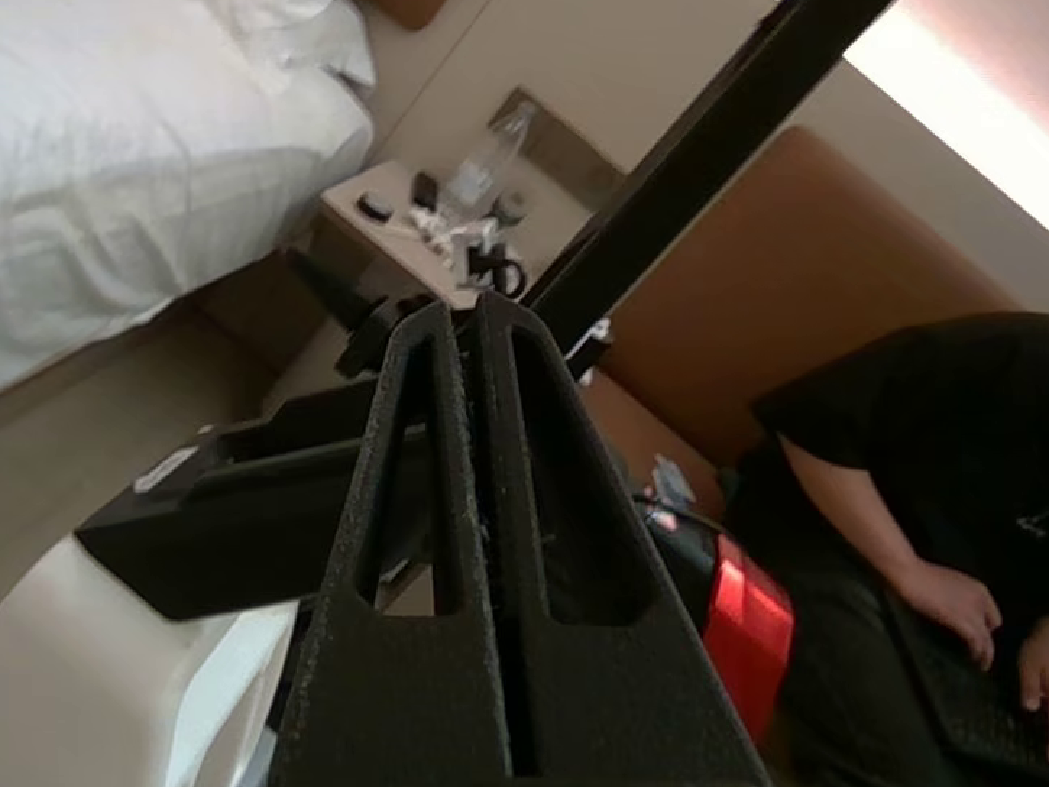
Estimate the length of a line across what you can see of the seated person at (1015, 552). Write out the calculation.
Real span: about 55.2 cm
Opposite edges: (1015, 313), (1015, 761)
Span in pixels = 761 - 313 = 448 px
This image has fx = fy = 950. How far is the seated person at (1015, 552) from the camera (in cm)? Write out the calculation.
Depth = focal length * real span / span in pixels = 950 * 55.2 / 448 = 117.1 cm
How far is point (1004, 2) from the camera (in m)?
1.419
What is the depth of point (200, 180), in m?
1.028
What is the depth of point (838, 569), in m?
1.227
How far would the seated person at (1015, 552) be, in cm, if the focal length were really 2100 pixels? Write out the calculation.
Depth = focal length * real span / span in pixels = 2100 * 55.2 / 448 = 258.8 cm
